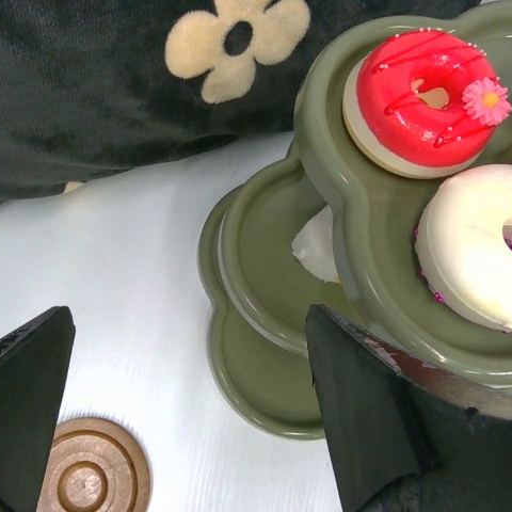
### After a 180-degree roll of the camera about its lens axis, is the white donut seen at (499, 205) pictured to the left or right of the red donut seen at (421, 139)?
left

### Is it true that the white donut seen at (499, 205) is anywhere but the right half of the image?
no

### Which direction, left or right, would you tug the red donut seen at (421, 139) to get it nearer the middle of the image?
left

